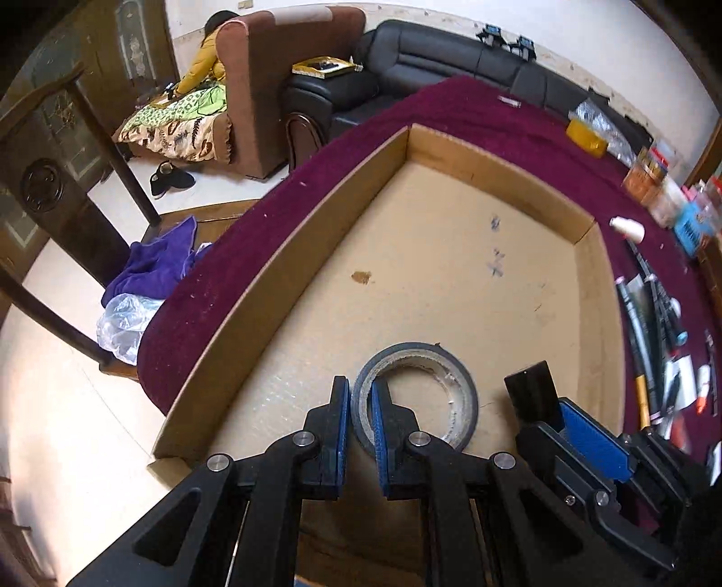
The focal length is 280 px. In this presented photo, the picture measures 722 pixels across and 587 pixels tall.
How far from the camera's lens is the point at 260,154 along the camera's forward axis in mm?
1145

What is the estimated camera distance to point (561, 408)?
99 mm

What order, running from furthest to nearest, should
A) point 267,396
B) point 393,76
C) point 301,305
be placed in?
point 393,76, point 301,305, point 267,396

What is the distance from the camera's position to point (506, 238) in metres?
0.196

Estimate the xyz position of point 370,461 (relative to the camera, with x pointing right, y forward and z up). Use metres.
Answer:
(0.006, 0.115, -0.070)

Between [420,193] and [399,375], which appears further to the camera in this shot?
[420,193]

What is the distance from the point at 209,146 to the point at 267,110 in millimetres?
399

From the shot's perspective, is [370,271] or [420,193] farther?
[420,193]

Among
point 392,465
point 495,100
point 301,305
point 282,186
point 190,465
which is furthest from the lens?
point 495,100

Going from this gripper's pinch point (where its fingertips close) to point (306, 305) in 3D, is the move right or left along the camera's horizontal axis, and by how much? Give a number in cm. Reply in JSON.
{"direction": "left", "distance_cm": 2.8}

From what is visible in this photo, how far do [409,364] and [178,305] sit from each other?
145mm

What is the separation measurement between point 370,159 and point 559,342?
0.184 meters

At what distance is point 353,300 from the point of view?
0.158 m

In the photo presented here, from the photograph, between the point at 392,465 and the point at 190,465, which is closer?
the point at 392,465

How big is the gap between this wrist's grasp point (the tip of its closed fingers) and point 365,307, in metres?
0.045

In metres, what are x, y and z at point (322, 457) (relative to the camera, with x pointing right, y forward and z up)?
(-0.010, 0.074, -0.043)

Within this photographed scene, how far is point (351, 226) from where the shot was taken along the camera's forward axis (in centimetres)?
18.5

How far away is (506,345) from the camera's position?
150 mm

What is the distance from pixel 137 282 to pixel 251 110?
972 millimetres

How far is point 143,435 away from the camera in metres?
0.714

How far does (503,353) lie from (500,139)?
330 millimetres

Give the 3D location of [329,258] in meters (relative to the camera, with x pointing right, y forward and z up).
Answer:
(-0.017, 0.171, 0.033)

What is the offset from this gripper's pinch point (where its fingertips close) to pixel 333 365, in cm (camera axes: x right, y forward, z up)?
(-1.1, 0.8, 0.7)

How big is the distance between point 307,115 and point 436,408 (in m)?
1.321

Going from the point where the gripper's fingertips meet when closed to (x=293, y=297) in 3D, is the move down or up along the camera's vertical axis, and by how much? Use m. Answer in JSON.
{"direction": "up", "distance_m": 0.042}

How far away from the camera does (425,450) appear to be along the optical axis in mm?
71

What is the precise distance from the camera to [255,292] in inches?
4.62
